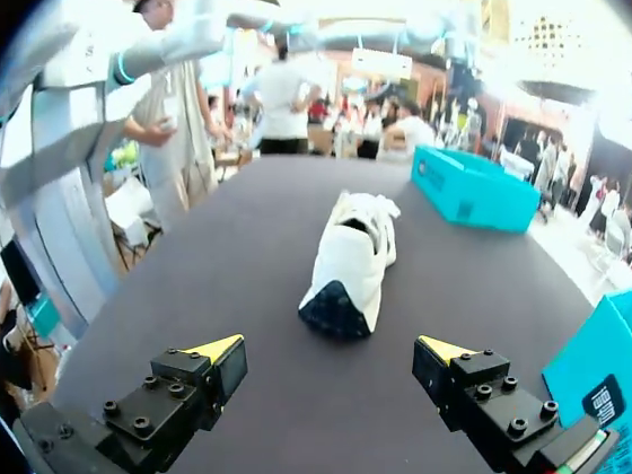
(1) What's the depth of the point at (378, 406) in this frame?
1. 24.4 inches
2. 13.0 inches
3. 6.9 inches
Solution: 3
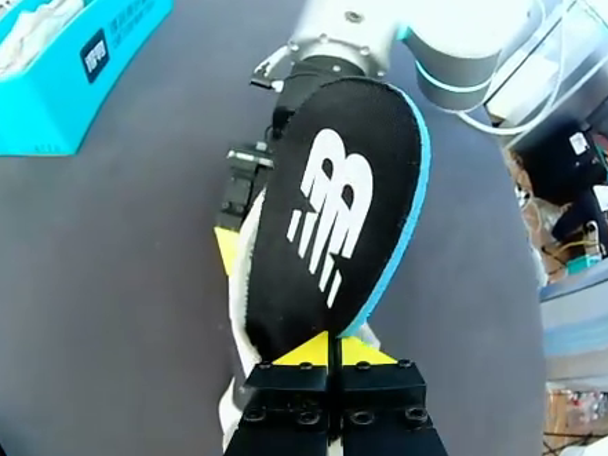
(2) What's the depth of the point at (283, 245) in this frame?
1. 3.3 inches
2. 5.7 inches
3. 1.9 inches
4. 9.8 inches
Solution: 2
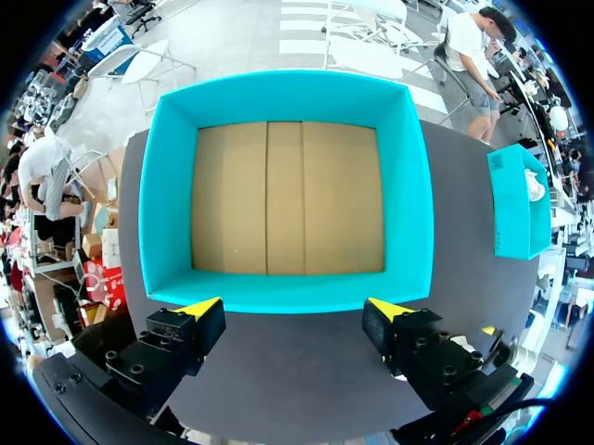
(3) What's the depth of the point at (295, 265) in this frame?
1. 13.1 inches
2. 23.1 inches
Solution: 1
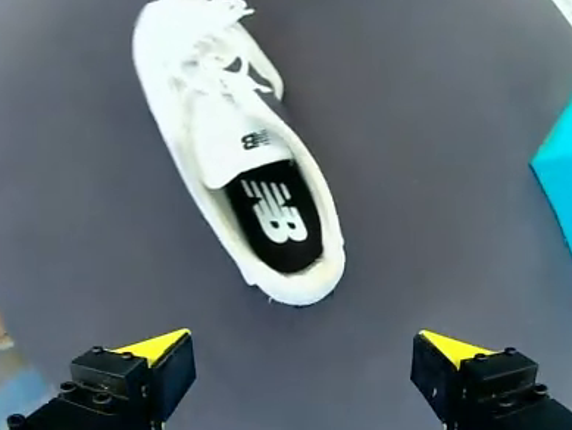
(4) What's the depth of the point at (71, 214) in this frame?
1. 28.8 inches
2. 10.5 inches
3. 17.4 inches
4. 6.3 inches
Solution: 2
